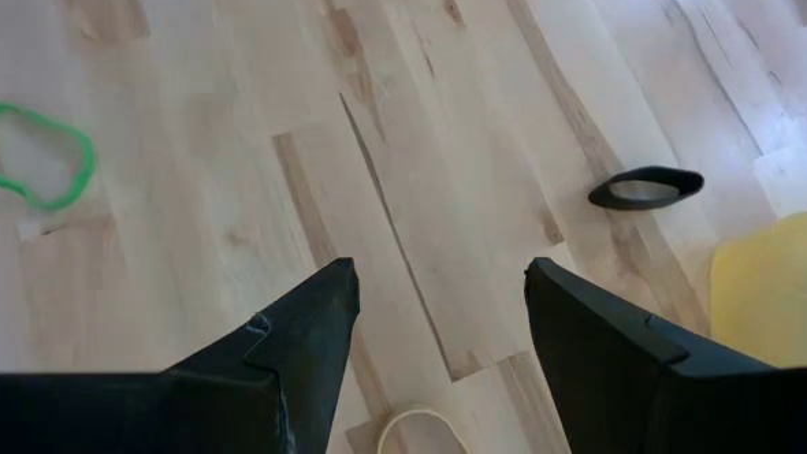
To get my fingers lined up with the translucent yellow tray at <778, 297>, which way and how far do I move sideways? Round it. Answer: 6 inches right
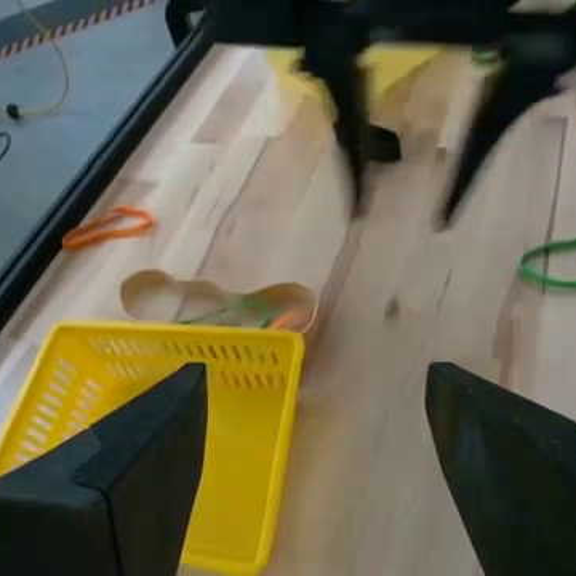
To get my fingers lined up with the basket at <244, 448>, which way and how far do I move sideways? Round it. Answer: 1 inch left
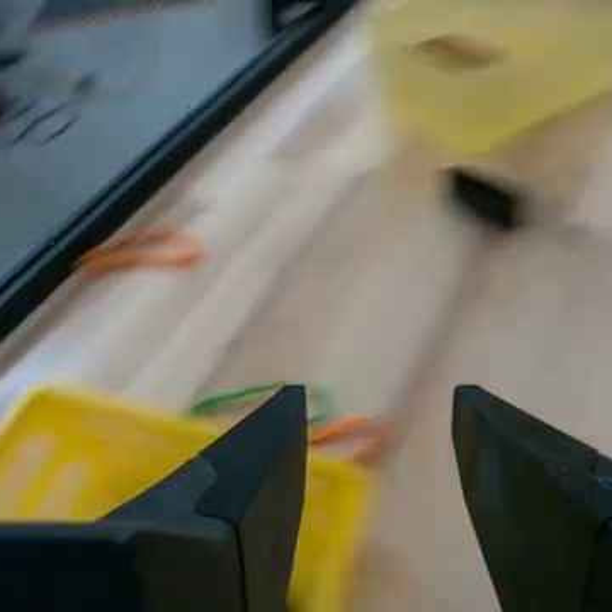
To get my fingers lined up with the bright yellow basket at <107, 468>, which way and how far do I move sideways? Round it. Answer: 5 inches left
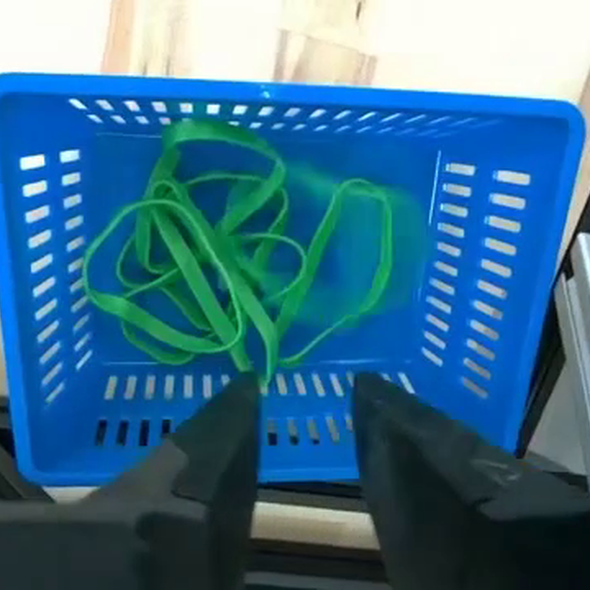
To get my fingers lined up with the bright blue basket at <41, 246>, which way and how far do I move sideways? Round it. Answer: 3 inches left
